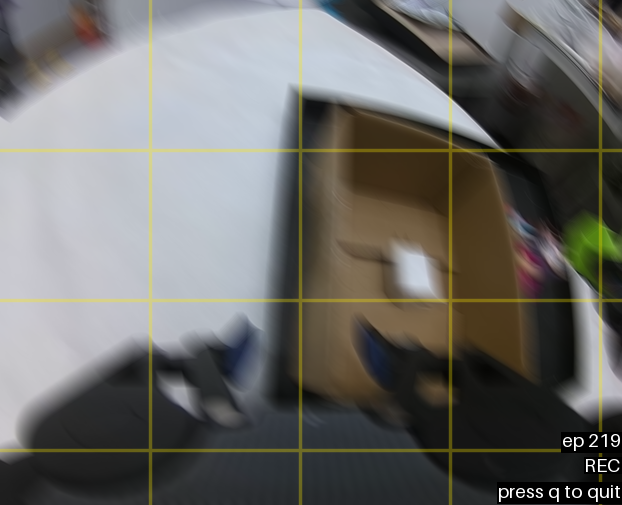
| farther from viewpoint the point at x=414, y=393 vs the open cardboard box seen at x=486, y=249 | the open cardboard box seen at x=486, y=249 |
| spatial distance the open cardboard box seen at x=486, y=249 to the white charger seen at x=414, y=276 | 7.1 centimeters |
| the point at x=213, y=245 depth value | 24.2 centimeters |
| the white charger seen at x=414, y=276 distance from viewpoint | 22.9 centimeters |
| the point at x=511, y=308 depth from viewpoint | 17.7 centimeters |
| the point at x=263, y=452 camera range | 4.7 centimeters |
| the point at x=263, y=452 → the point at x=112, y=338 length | 21.5 centimeters |
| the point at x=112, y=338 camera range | 19.4 centimeters |
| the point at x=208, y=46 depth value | 37.4 centimeters |
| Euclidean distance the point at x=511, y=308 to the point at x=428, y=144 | 14.9 centimeters |
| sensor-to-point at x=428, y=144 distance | 21.5 centimeters |
